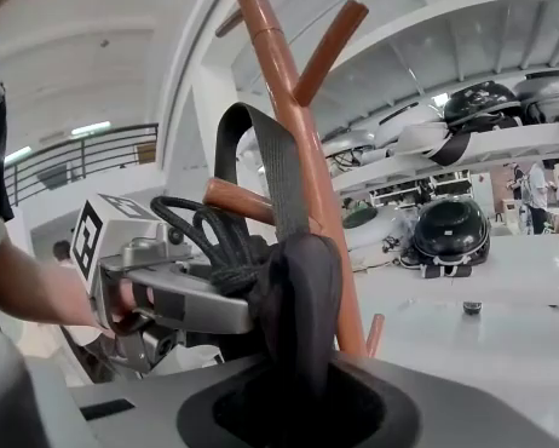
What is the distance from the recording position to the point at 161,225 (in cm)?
17.1

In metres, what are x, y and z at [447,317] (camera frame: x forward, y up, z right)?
(0.681, -0.482, 0.924)

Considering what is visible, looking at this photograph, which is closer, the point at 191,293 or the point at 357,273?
the point at 191,293

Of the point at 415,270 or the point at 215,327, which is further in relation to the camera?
the point at 415,270

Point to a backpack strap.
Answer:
[274,170]

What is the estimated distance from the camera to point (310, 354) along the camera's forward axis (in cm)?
6.7

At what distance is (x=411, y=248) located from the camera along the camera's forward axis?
0.723 m

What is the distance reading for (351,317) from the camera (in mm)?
162

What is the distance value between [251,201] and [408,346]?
1.017 meters

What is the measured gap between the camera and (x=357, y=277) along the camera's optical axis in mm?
754

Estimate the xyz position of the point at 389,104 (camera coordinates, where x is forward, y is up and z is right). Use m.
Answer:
(0.948, 0.762, 0.637)

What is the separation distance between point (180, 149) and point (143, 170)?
1.257 metres

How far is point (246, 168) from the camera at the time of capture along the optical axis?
4.133 ft

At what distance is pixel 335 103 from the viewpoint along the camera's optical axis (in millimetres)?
878

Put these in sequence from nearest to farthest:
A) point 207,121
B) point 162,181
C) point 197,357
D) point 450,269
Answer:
point 450,269 → point 197,357 → point 207,121 → point 162,181

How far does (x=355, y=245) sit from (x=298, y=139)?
698mm

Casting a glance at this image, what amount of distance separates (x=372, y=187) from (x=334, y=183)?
2.010 ft

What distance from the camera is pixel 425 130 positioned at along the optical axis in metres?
0.372
